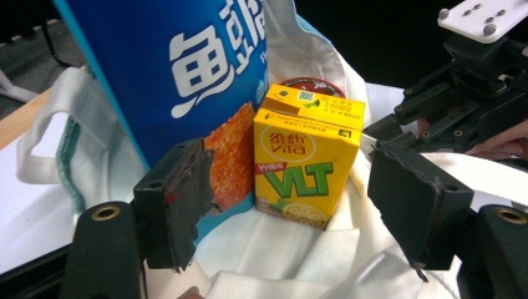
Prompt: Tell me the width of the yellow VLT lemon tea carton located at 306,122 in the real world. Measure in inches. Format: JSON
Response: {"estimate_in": 2.4}

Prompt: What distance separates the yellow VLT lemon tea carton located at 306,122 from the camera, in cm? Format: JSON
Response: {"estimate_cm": 15.8}

